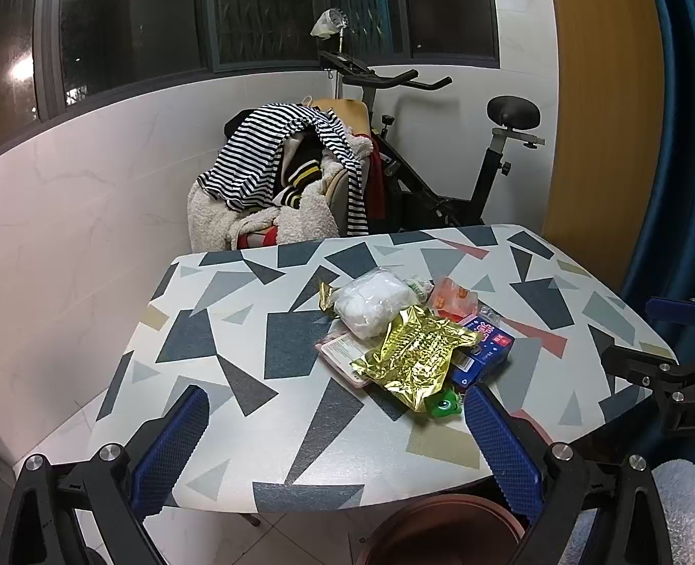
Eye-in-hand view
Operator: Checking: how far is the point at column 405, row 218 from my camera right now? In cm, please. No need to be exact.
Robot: 139
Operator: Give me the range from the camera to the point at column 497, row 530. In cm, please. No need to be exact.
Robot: 34
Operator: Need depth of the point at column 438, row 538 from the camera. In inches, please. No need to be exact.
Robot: 18
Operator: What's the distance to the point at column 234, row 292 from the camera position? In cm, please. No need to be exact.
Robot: 59
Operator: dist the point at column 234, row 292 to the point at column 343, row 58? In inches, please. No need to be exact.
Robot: 47
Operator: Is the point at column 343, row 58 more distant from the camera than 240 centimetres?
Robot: no
